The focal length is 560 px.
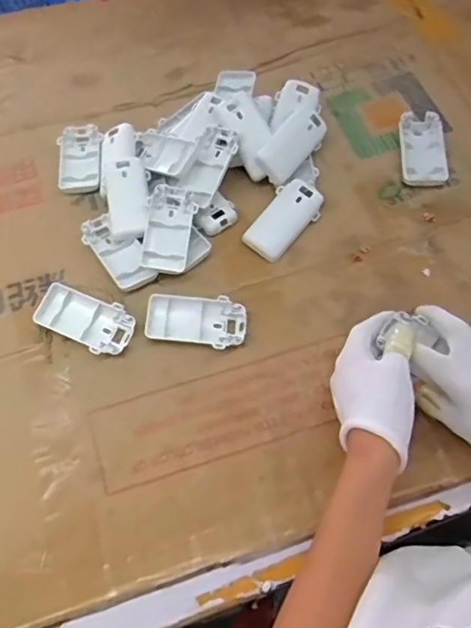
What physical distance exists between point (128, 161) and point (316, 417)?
1.063ft

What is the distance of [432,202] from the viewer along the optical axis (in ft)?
1.944

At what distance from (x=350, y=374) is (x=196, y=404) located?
14.2cm

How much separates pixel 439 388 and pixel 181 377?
0.740 ft

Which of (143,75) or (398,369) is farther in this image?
(143,75)

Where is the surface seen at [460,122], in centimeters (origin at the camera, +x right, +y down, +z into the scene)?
(24.3, -20.9, 62.3)

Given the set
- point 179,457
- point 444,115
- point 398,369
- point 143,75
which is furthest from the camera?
point 143,75

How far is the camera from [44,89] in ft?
2.262

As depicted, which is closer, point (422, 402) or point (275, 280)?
point (422, 402)

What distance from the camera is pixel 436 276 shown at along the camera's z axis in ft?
1.856

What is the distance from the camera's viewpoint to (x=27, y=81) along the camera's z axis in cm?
68.9

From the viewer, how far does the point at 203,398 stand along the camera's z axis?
1.723 feet

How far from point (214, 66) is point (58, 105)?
0.201 metres

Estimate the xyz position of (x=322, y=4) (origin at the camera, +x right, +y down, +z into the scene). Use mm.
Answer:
(109, -391, 708)

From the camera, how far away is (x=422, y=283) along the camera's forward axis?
1.840 ft

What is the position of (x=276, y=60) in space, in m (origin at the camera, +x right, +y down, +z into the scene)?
(0.051, -0.314, 0.694)

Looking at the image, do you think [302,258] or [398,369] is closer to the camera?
[398,369]

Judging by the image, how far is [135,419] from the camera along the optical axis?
0.512 m

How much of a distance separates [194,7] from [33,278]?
42.9 cm

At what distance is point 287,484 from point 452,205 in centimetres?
32.9

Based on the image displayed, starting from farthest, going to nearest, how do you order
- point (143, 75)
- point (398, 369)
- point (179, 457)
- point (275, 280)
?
point (143, 75) → point (275, 280) → point (179, 457) → point (398, 369)

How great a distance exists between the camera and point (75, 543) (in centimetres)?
47.0

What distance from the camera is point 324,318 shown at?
0.556 m
